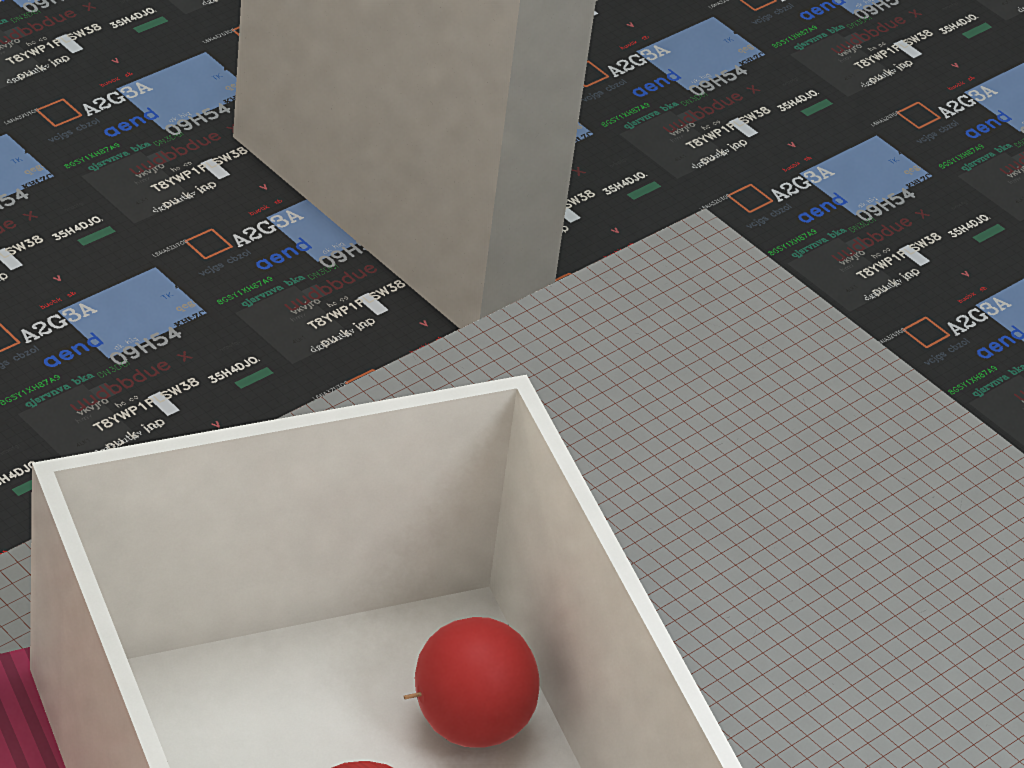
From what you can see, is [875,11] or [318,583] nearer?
[318,583]

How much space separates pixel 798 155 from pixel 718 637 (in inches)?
74.92

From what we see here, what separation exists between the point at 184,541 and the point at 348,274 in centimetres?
173.5

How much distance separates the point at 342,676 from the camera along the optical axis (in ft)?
6.653

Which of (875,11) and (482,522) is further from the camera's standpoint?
(875,11)

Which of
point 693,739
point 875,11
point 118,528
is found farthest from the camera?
point 875,11

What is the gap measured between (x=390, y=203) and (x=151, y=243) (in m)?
0.272

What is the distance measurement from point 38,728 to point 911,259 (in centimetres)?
200.5

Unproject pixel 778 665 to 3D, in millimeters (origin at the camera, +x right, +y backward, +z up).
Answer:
(164, -2078, -174)

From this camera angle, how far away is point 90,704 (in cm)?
185.7

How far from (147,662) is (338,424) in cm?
19.8

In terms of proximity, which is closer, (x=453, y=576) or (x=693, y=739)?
(x=693, y=739)

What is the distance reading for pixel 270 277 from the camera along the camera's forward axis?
3.675m

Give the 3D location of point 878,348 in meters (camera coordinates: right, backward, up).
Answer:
(0.252, -2.312, 0.024)

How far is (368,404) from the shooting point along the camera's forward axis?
6.437 feet

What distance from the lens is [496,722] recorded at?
1953 mm

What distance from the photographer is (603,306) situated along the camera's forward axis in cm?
231.6

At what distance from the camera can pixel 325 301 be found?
365.5 cm

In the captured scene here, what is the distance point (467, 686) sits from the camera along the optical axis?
1.945 meters

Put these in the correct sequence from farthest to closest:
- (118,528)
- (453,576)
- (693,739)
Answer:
1. (453,576)
2. (118,528)
3. (693,739)

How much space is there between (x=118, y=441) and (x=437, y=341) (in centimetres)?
124.2

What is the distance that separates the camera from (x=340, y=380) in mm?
3562

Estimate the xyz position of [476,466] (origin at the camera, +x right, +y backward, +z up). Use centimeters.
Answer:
(-2.1, -201.9, -4.9)
